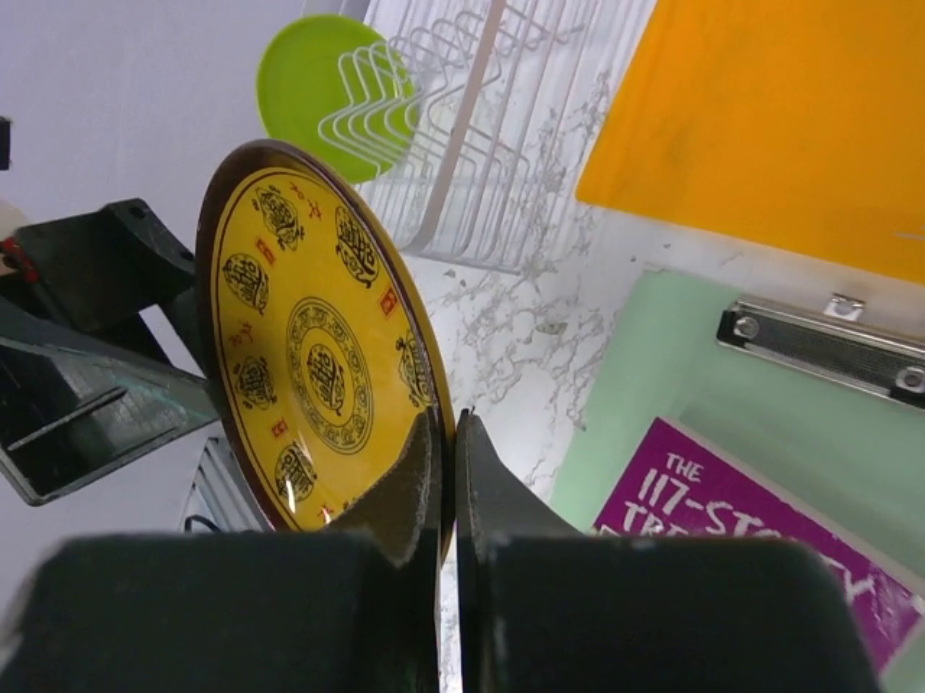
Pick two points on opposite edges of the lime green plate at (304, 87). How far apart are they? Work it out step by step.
Actual span ≈ 15.0 cm
Edge pixels: (266, 50), (412, 135)
Span in the image = √((412 - 266)² + (135 - 50)²) = 169 px
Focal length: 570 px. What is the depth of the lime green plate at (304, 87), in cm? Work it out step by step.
Depth = focal length · actual span / span in the image = 570 · 15.0 / 169 = 50.6 cm
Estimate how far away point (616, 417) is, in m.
0.333
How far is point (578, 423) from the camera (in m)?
0.355
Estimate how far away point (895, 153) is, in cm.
24.7
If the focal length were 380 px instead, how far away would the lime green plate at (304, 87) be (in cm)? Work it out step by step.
Depth = focal length · actual span / span in the image = 380 · 15.0 / 169 = 33.7 cm
